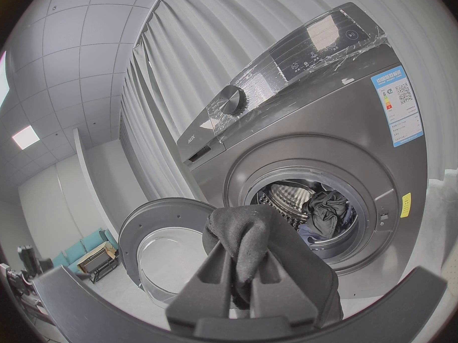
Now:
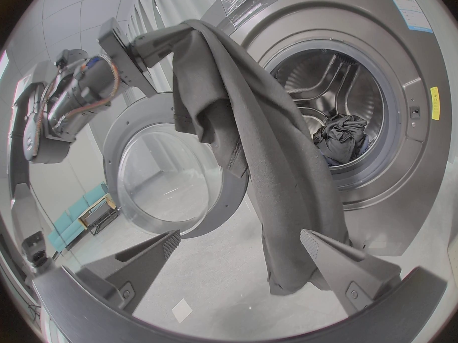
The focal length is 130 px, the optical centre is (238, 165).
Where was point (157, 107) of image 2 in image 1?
[165, 215]
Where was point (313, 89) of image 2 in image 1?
hidden
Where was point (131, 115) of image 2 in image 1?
[142, 220]
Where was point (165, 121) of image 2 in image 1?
[174, 225]
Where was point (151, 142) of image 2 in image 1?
[164, 241]
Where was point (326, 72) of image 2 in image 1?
hidden
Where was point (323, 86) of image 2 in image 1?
hidden
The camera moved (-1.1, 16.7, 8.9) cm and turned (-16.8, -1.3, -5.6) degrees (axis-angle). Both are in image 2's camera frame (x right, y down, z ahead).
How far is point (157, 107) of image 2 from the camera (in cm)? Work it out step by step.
Same point in image 1: (165, 215)
Lens distortion: too large to triangulate
Depth by eye ≈ 27.5 cm
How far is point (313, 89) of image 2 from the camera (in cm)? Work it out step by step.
Same point in image 1: hidden, so can't triangulate
Depth by eye ≈ 40.2 cm
